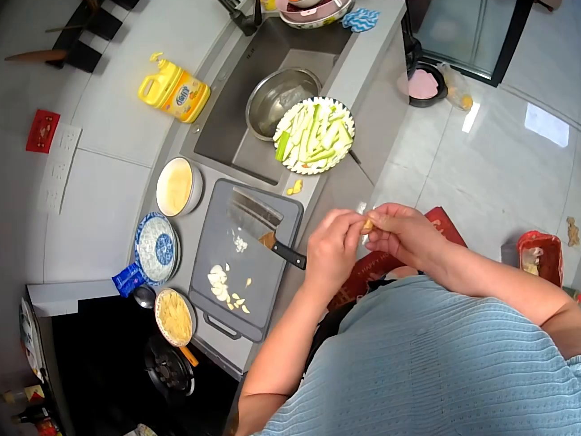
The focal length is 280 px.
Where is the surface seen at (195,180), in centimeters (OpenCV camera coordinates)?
(-26.8, -10.3, 72.9)

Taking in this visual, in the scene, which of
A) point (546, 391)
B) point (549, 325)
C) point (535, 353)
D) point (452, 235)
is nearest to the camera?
point (546, 391)

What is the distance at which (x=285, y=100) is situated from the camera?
35.55 inches

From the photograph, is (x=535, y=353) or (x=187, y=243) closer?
(x=535, y=353)

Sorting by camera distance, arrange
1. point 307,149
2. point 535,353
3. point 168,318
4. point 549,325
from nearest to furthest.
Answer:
point 535,353, point 549,325, point 307,149, point 168,318

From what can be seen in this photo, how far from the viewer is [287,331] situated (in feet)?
1.166

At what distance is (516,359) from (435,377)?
3.09 inches

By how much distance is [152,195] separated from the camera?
92.1 centimetres

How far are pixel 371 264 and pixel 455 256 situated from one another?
3.469 feet

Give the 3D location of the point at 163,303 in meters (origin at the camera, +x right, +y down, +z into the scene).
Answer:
(-0.425, 0.268, 0.801)

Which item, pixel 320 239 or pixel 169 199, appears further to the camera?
pixel 169 199

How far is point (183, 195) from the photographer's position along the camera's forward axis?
0.782 meters

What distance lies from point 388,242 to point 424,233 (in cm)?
7.6

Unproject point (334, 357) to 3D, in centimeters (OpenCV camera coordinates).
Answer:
(4.4, 15.7, 27.8)

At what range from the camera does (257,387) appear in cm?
34.8

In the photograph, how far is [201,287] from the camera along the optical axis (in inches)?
30.02

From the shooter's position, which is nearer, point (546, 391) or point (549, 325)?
point (546, 391)

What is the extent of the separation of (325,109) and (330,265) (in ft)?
1.390

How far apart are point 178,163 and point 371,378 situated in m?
0.757

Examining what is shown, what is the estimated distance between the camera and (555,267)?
28.05 inches

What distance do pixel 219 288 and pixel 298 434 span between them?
556 mm

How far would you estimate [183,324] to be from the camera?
74.1 centimetres

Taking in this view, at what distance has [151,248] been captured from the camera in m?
0.870
